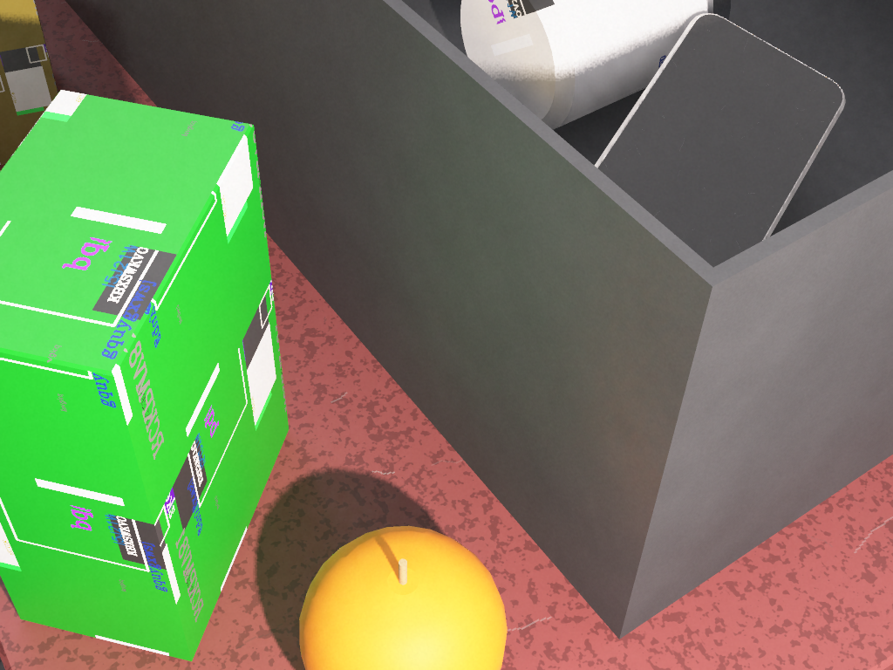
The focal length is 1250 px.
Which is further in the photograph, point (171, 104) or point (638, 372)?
point (171, 104)

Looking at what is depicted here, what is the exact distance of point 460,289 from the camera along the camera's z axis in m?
0.405

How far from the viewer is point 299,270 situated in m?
0.527

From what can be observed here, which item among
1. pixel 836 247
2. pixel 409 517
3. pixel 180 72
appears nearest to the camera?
pixel 836 247

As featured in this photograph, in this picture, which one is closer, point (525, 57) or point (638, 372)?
point (638, 372)

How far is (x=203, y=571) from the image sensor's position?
401mm

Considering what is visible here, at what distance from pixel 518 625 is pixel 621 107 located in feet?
0.924

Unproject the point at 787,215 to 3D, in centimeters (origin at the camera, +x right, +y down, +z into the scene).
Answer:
(15.1, -5.3, 55.4)

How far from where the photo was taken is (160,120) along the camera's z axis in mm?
362

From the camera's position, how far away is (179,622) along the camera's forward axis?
0.389 meters

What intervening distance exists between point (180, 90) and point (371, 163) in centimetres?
17.3

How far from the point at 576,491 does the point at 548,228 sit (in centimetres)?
9.8

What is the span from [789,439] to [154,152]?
0.691 ft

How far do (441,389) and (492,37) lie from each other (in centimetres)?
19.3

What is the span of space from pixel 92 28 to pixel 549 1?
0.249 metres

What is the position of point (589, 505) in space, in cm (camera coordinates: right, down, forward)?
(4.5, 5.4, 39.3)

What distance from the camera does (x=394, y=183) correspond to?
412 millimetres

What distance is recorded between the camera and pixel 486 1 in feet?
1.830

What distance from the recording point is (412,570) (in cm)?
36.6

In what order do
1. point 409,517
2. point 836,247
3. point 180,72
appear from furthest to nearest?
point 180,72, point 409,517, point 836,247

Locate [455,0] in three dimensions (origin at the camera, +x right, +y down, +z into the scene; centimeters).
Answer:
(0.5, -17.6, 65.8)

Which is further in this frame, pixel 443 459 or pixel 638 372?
pixel 443 459

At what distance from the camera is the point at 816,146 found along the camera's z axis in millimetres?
533
